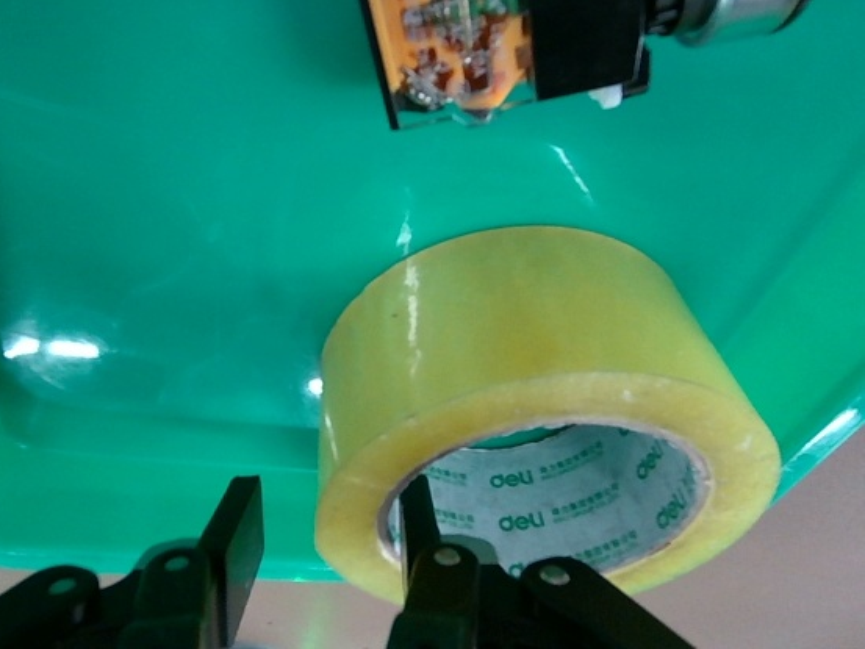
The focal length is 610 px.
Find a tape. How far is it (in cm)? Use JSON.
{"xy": [526, 366], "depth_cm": 12.1}
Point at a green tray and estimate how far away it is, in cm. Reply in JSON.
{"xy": [139, 179], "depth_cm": 13.5}
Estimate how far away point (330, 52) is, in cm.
11.8
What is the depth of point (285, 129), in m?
0.128
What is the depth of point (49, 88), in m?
0.120
